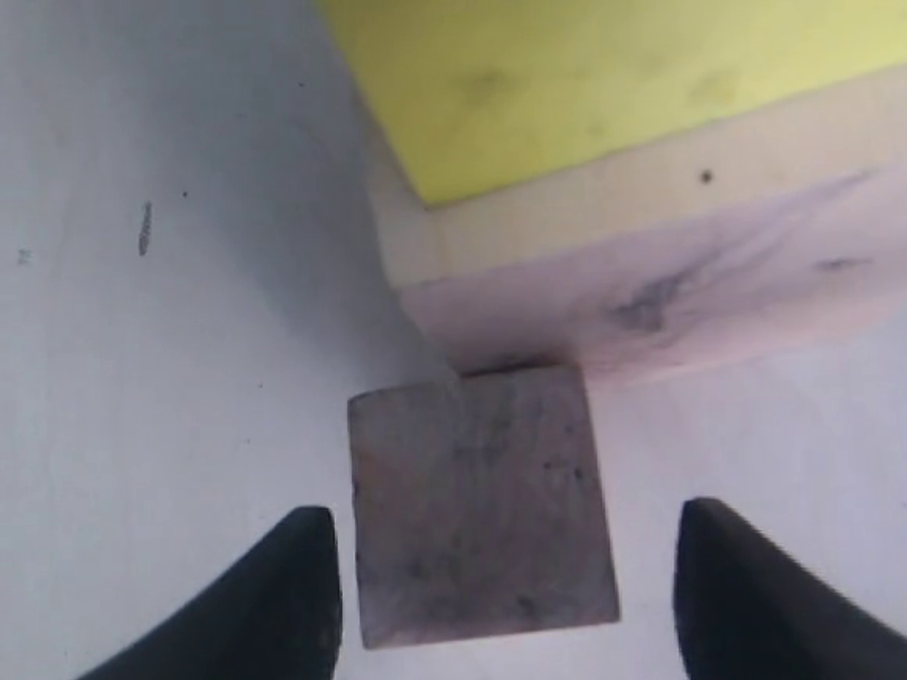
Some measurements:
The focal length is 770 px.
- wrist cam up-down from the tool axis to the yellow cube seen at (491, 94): 70mm up
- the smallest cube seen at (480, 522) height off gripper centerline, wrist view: 8mm up
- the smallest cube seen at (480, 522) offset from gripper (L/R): 4mm left
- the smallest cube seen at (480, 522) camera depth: 116mm
